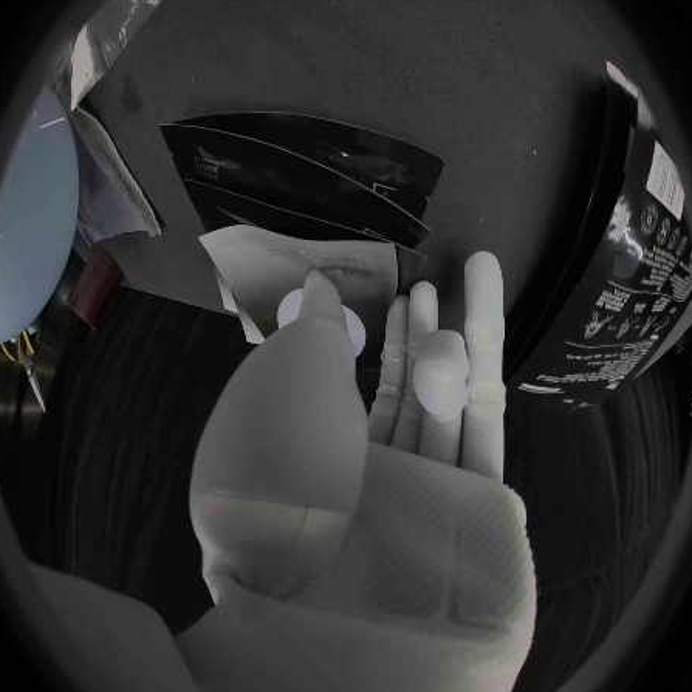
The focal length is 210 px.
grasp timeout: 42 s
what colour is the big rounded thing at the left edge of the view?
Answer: It's a greyish blue.
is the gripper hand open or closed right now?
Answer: The hand is open.
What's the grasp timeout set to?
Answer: The grasp timeout is 42 s.
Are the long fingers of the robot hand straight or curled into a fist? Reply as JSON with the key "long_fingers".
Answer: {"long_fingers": "straight"}
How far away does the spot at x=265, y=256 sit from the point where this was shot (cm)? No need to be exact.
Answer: around 12cm
